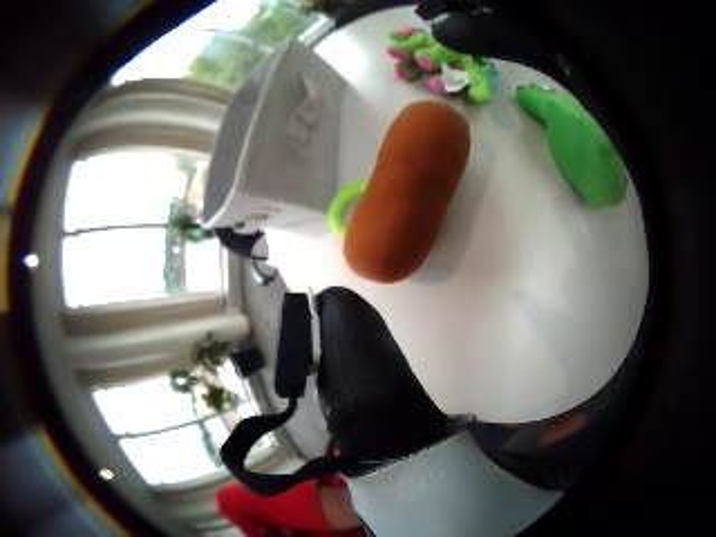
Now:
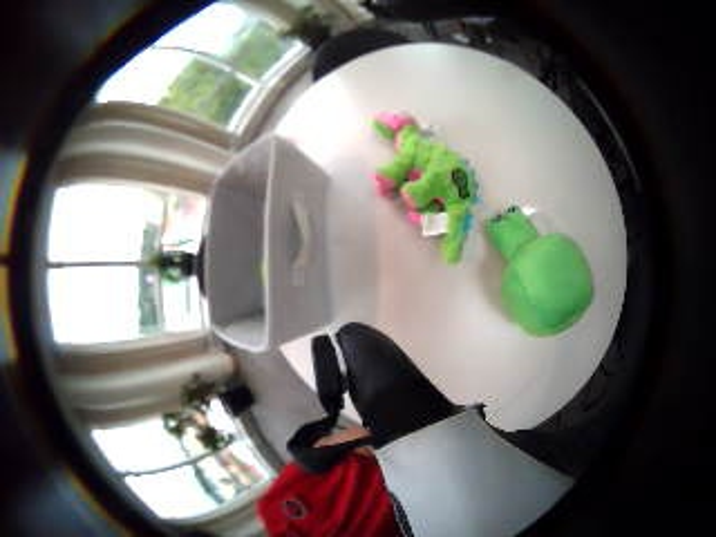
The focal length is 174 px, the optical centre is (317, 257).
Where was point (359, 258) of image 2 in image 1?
[377, 134]
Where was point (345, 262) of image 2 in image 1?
[362, 144]
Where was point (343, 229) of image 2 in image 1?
[359, 114]
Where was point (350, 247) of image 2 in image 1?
[367, 127]
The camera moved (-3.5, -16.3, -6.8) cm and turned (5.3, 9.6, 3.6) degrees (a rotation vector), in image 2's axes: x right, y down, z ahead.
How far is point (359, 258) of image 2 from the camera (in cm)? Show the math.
Same point in image 1: (377, 134)
Lens distortion: too large to triangulate
Depth by eye ≈ 30.5 cm
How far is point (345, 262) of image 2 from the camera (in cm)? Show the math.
Same point in image 1: (362, 144)
Lens distortion: too large to triangulate
Depth by eye ≈ 32.1 cm
